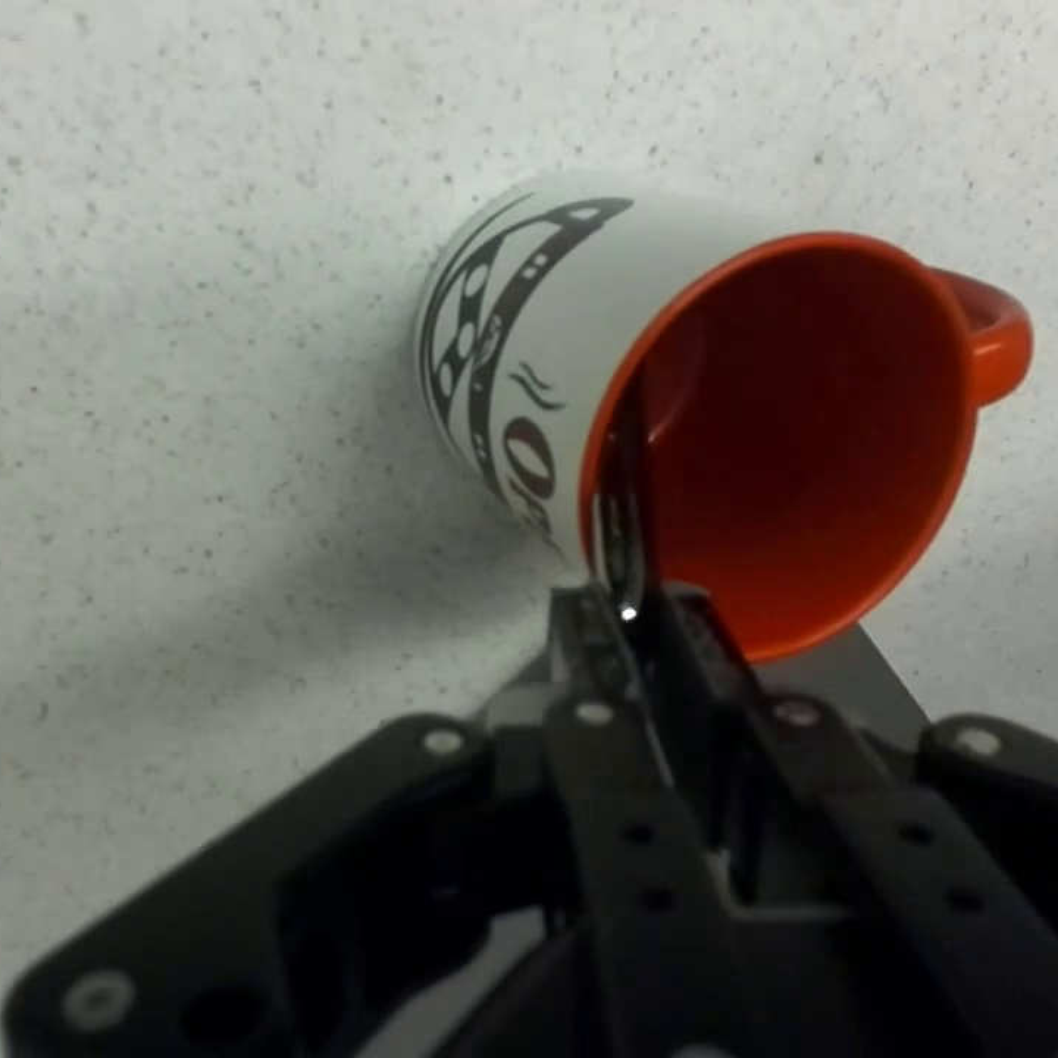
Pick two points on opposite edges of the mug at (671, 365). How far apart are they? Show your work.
Physical span ≈ 12.3 cm
Edge pixels: (448, 246), (946, 512)
Span in the image = √((946 - 448)² + (512 - 246)²) = 565 px
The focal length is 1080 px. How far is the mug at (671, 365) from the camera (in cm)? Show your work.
Depth = focal length · physical span / span in the image = 1080 · 12.3 / 565 = 23.5 cm
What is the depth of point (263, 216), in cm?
24.4
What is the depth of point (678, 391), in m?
0.275
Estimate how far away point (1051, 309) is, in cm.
32.6
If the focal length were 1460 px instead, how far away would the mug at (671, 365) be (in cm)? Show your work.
Depth = focal length · physical span / span in the image = 1460 · 12.3 / 565 = 31.8 cm
